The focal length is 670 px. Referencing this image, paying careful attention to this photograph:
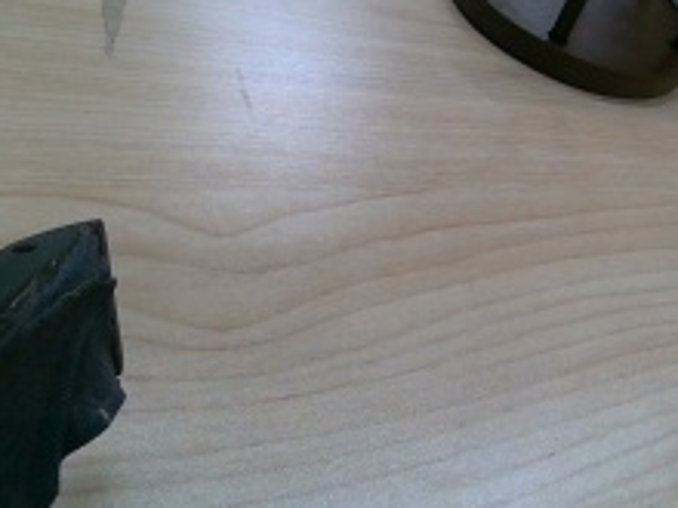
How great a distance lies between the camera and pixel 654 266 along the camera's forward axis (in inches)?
7.29

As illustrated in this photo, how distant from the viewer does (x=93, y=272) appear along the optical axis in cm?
8.3

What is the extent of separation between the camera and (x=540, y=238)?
180 mm

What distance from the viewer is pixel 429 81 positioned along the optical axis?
0.717 feet

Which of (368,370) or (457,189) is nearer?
(368,370)

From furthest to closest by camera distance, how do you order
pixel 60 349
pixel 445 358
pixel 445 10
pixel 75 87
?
pixel 445 10, pixel 75 87, pixel 445 358, pixel 60 349

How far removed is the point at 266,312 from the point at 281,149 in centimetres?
5.3

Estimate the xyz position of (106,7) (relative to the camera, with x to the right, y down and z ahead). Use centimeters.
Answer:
(-6.8, -7.2, 19.8)

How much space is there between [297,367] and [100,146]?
7.3 cm

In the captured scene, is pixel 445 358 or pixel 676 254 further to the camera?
pixel 676 254

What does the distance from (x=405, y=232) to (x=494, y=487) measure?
0.066 metres

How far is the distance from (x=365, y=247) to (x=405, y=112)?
0.200 ft

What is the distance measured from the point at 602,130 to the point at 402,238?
0.347 ft

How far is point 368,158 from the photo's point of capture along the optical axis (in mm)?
184

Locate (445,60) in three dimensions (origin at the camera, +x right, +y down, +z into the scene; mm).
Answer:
(37, -68, 231)

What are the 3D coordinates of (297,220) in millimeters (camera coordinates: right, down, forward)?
(-10, -8, 162)

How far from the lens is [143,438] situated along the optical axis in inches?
4.64

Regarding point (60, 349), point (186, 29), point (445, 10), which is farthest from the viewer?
point (445, 10)

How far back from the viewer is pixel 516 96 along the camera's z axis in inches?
8.92

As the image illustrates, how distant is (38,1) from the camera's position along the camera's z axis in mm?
192

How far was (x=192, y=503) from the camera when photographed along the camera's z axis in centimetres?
11.3

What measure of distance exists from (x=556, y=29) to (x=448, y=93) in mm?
56

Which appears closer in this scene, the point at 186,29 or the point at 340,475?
the point at 340,475
